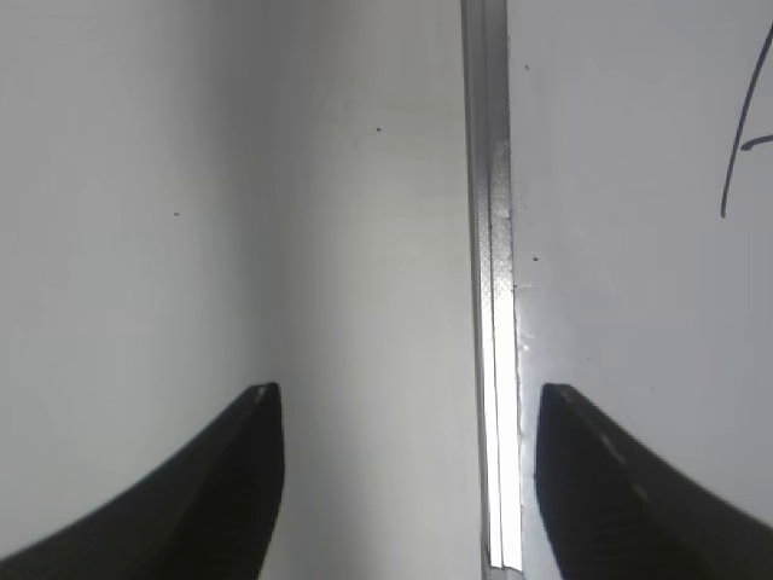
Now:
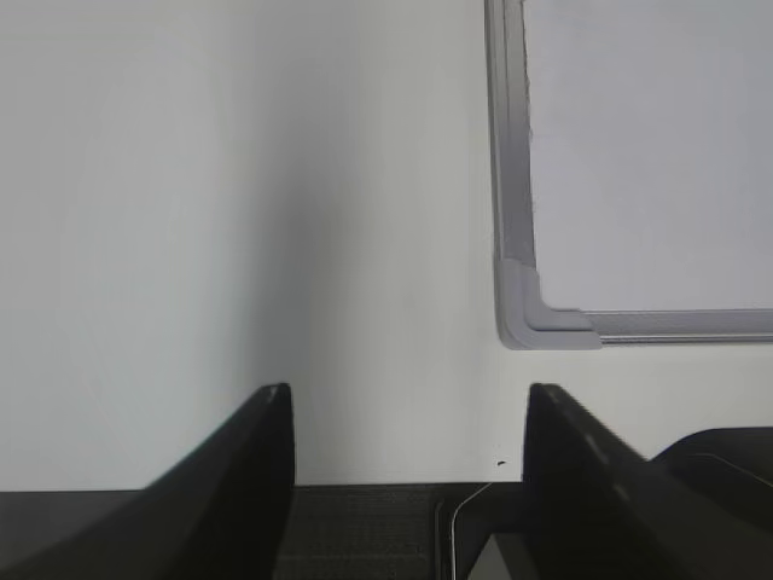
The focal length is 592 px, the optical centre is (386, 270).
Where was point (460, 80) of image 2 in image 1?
[425, 396]
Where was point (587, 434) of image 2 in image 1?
on the gripper
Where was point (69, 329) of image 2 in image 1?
out of view
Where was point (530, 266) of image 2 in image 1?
out of view
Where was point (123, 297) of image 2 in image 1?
out of view
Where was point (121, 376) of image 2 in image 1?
out of view
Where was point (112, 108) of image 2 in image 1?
[46, 429]
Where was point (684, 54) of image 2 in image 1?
[677, 371]
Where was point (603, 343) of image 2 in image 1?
out of view
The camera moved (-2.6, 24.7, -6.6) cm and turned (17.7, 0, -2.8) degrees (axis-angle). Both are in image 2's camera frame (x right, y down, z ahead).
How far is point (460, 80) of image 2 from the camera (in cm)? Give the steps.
Match in image 1: (425, 396)
Lens distortion: small
Without the rotation = (425, 396) rotated by (-17.7, 0, 2.8) degrees = (418, 610)
Shift in y = 610 - 80 = 530 px
Pixels from centre = 610 - 270 = 340 px
Depth = (focal length · move down - pixels from centre · move ahead) / shift = (592 · 24.7 - 340 · (-6.6)) / 530 = (14622.4 - (-2244)) / 530 = 16866.4 / 530 = 31.8 cm
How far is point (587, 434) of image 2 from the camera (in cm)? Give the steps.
Match in image 1: it moves with the camera, so can't triangulate
Depth ≈ 9.4 cm
